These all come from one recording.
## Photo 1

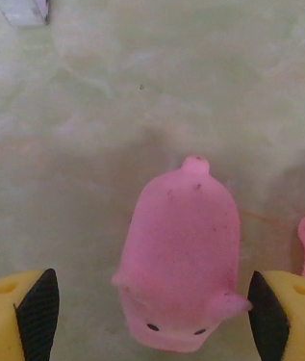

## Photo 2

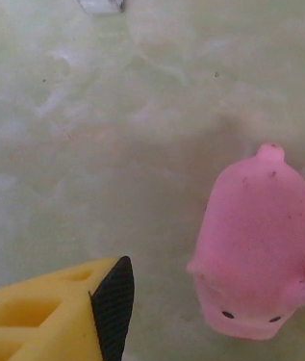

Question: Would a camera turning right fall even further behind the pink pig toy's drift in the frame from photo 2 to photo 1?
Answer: yes

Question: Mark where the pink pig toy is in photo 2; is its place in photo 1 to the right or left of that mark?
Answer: left

